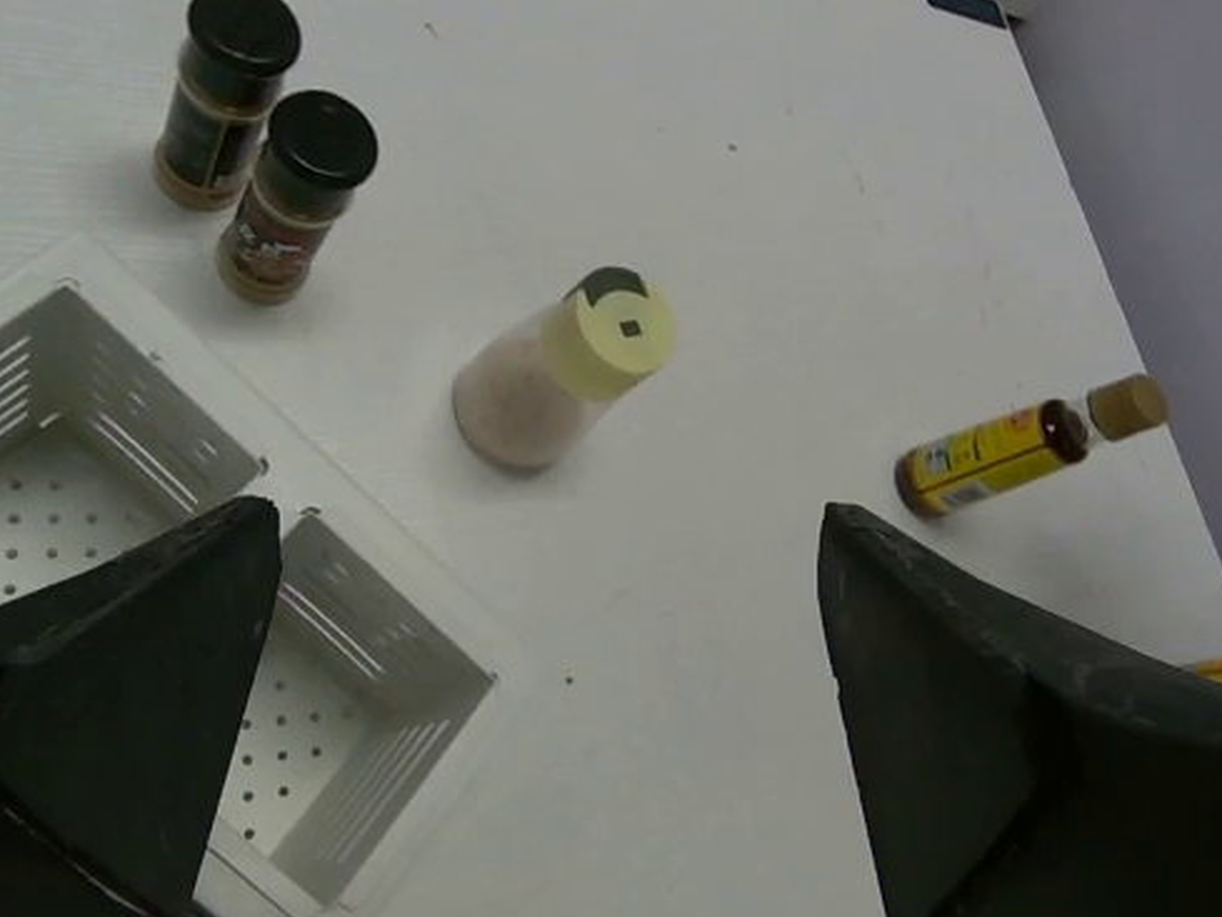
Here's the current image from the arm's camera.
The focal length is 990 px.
> How wide should I open the fingers to get around the condiment bottle at [1000, 456]? (Unit: cm) Round it.
4 centimeters
> What's the physical length of the condiment bottle at [1000, 456]? (Unit: cm) Round it.
15 centimeters
> distance from camera to the condiment bottle at [1000, 456]? (Unit: cm) Round it.
54 centimeters
